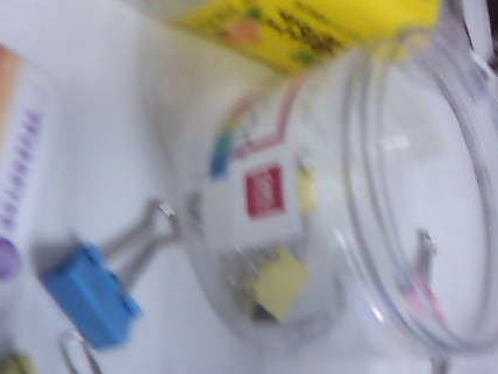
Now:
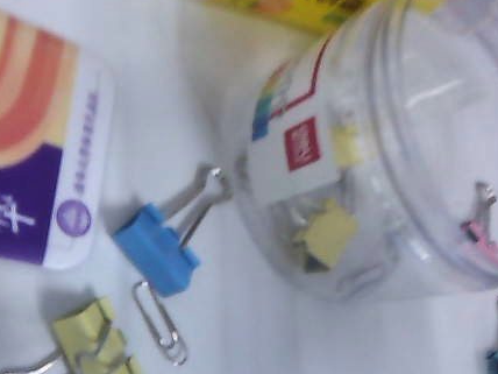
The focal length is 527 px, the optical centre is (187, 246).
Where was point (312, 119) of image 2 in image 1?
[277, 166]
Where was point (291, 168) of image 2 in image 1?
[250, 215]
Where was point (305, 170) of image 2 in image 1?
[265, 220]
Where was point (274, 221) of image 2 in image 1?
[224, 270]
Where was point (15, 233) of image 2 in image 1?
out of view
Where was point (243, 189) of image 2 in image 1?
[195, 230]
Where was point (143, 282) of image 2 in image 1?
[74, 332]
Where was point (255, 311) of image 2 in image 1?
[196, 366]
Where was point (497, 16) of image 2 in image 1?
[465, 77]
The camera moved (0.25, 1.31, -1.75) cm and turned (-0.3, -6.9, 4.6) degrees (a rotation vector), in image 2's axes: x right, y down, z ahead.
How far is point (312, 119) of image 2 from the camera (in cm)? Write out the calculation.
In image 1: (277, 166)
Lens distortion: small
Corrected for the turn = (277, 166) rotated by (0.3, 6.9, -4.6) degrees = (337, 151)
Disparity in y = 151 - 119 = 32 px
Pixels from centre = 151 - 246 = -95 px
Depth = (focal length * move down - pixels from centre * move ahead) / disparity = (527 * 1.31 - (-95) * (-1.75)) / 32 = (690.37 - 166.25) / 32 = 524.12 / 32 = 16.4 cm
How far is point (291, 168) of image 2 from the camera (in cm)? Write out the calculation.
In image 1: (250, 215)
Lens distortion: small
Corrected for the turn = (250, 215) rotated by (0.3, 6.9, -4.6) degrees = (313, 204)
Disparity in y = 204 - 168 = 36 px
Pixels from centre = 204 - 246 = -42 px
Depth = (focal length * move down - pixels from centre * move ahead) / disparity = (527 * 1.31 - (-42) * (-1.75)) / 36 = (690.37 - 73.5) / 36 = 616.87 / 36 = 17.1 cm
